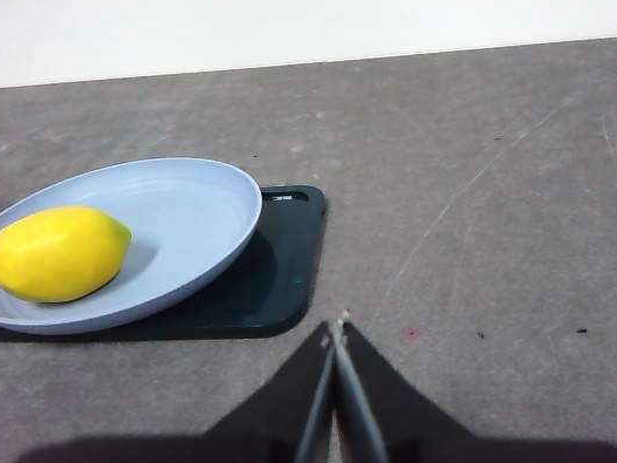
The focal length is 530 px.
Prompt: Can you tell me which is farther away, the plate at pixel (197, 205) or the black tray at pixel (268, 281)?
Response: the plate

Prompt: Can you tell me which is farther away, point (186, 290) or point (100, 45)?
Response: point (100, 45)

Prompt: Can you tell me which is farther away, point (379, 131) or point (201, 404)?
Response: point (379, 131)

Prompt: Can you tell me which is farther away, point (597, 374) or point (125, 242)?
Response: point (125, 242)

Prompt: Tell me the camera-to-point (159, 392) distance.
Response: 11.0 in

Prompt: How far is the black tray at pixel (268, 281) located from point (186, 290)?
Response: 2.1 in

